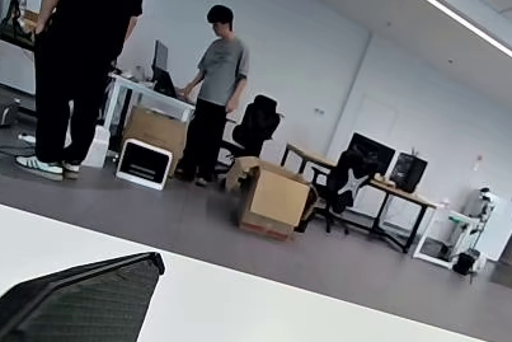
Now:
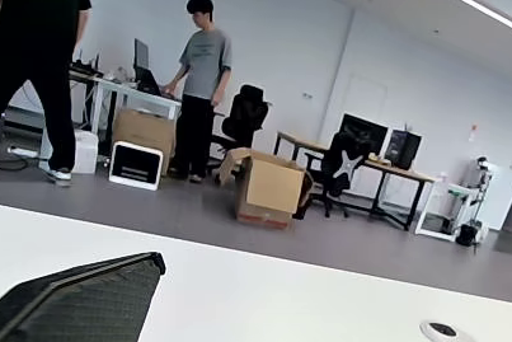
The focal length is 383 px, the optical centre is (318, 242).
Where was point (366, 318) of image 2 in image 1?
out of view
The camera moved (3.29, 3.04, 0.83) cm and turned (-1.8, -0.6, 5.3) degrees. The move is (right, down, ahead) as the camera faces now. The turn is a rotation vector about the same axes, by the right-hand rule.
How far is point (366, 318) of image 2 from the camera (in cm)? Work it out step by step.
Same point in image 1: out of view, so can't triangulate
Estimated depth ~ 47.7 cm
